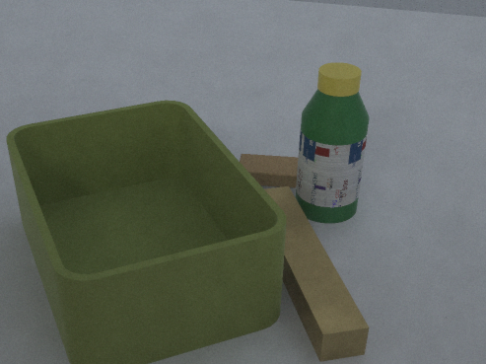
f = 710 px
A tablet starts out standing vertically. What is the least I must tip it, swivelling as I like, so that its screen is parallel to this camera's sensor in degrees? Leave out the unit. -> 32
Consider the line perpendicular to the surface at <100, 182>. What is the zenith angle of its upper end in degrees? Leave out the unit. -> 90
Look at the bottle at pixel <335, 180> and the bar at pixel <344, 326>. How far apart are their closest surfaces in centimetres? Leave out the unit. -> 0.7
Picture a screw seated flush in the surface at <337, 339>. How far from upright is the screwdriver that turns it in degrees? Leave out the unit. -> 90
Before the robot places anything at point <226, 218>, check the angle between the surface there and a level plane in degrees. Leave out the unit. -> 90
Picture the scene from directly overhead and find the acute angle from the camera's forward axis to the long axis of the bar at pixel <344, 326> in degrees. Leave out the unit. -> 15
